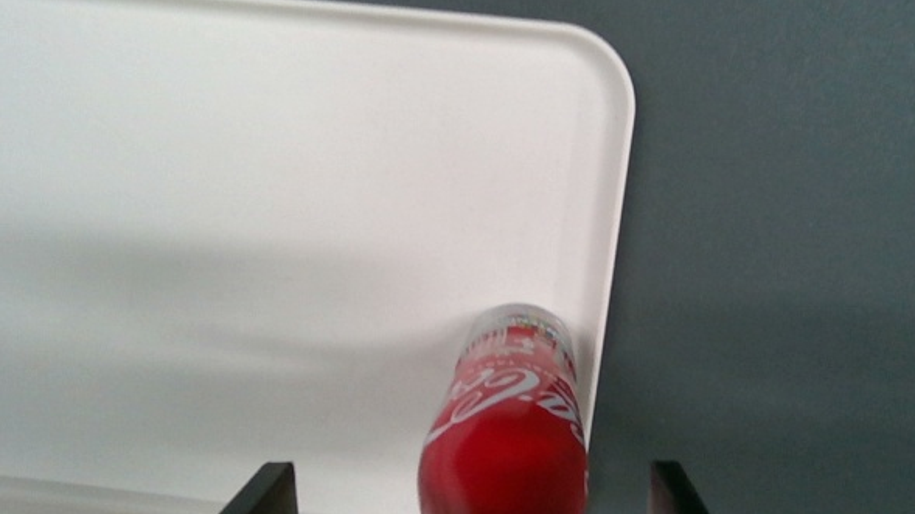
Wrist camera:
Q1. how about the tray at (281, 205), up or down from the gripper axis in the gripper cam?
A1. Up

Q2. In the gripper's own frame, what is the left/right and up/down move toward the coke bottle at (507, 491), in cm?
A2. 1.0 cm right, 0.2 cm down

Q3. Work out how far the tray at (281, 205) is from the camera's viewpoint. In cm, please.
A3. About 28.0 cm

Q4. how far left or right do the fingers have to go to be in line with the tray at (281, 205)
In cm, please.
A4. 9.5 cm left

